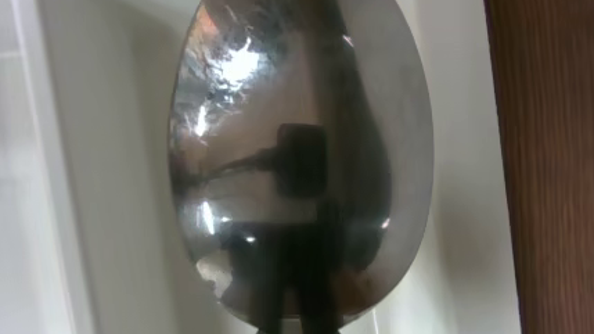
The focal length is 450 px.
the surface at (151,197) depth (from camera) (cm)	15.6
line length the surface at (190,4) to the surface at (151,197) (cm)	6.6
distance the surface at (254,136) to the surface at (153,295) (cm)	9.6
further back: the surface at (153,295) or the surface at (263,300)	surface at (153,295)
far object the surface at (190,4) vs the surface at (370,190)	surface at (190,4)
the surface at (254,136) camera depth (cm)	7.7
the surface at (3,331) z-depth (cm)	15.4
